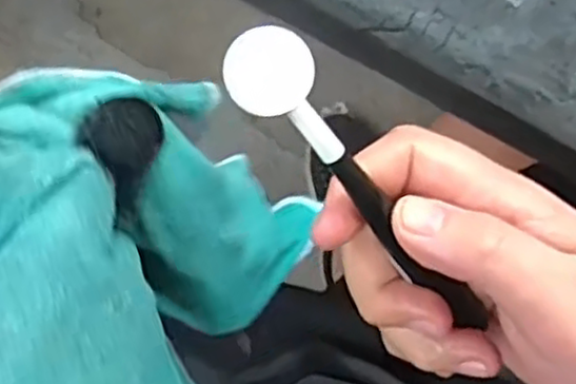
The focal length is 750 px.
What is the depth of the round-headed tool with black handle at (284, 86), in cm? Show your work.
Endpoints: (230, 44), (488, 312)
Real size: about 12.4 cm
Apparent size = sqrt((488 - 230)^2 + (312 - 44)^2) = 372 px
Depth = focal length * real size / apparent size = 750 * 12.4 / 372 = 25.0 cm
